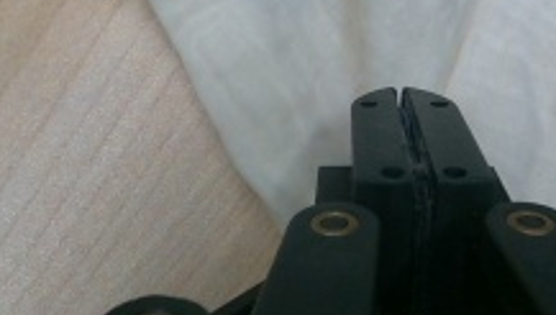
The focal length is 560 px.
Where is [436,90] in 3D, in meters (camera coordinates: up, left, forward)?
(0.014, -0.033, 0.113)

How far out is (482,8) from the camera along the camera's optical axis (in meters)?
0.117

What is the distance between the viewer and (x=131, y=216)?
4.38 inches

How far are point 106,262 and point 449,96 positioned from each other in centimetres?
7.5

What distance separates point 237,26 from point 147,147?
3.1 cm

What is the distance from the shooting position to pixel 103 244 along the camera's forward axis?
0.362 feet

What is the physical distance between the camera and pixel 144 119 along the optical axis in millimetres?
116

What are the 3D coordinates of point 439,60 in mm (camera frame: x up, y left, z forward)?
(21, -35, 115)

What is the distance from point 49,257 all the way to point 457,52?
0.296 feet

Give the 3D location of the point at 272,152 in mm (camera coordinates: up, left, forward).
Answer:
(1, 1, 112)

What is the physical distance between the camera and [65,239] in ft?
0.364

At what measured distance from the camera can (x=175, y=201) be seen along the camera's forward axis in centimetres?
11.1

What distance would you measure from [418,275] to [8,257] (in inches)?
3.02

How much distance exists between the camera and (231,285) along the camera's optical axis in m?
0.107

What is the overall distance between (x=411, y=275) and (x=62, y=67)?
83 millimetres

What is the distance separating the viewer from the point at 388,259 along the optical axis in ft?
0.254

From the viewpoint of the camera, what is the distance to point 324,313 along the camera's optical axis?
0.192ft

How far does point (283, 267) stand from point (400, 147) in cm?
2.9
